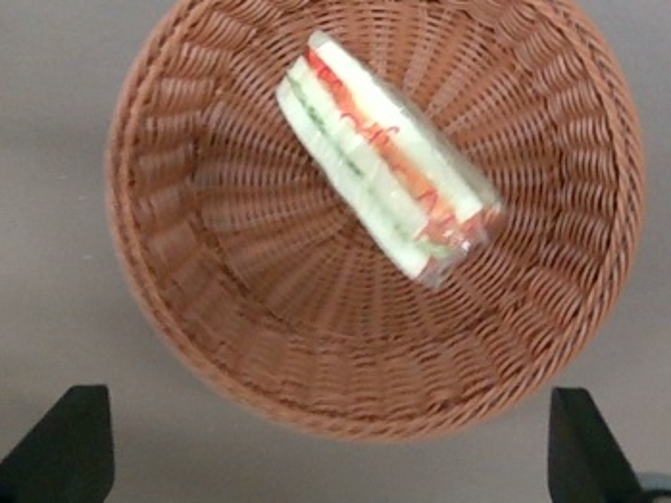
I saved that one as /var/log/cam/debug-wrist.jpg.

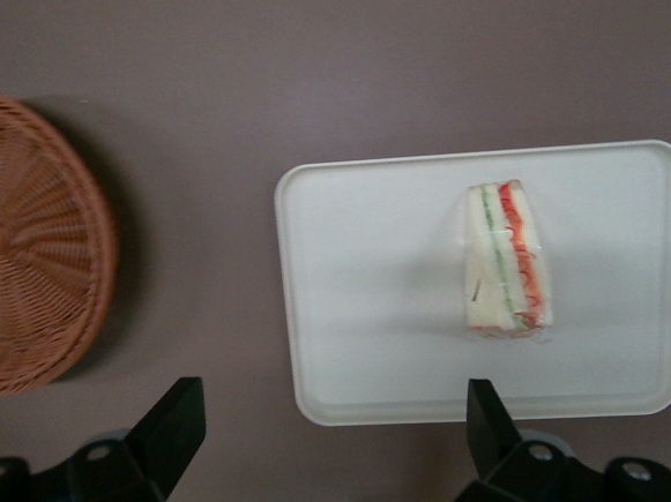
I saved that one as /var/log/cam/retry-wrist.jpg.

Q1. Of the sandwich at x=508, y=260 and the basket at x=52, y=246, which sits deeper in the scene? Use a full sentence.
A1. Measured from the camera, the farther of the sandwich at x=508, y=260 and the basket at x=52, y=246 is the basket.

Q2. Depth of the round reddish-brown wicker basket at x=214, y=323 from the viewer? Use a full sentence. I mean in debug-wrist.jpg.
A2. In camera coordinates, the round reddish-brown wicker basket at x=214, y=323 has a depth of 44.4 cm.

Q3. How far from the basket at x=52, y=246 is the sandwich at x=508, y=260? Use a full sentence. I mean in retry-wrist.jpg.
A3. A straight line from the sandwich at x=508, y=260 to the basket at x=52, y=246 would be 43.9 cm long.

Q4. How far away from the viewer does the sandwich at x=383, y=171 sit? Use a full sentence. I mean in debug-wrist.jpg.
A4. The photo places the sandwich at x=383, y=171 at a depth of 35.0 cm.

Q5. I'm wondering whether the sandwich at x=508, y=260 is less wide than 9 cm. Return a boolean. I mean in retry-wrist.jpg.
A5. True

